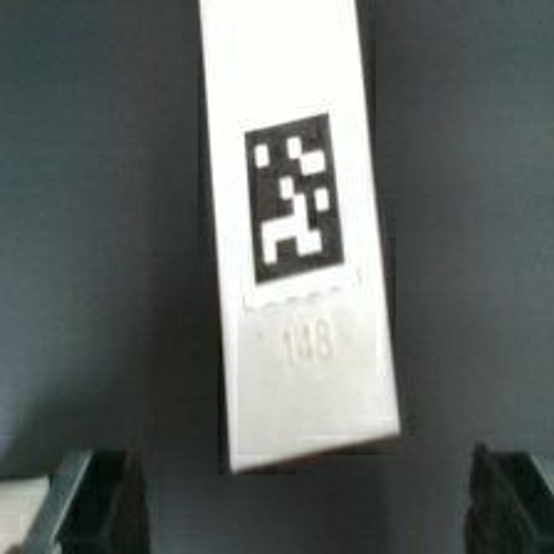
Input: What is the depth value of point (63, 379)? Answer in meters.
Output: 0.114
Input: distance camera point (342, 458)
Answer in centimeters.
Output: 11.1
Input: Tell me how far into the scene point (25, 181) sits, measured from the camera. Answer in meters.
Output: 0.120
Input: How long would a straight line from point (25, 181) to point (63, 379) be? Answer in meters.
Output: 0.037
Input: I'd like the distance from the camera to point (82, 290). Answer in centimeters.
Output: 11.7
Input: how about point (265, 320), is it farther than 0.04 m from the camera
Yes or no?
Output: yes
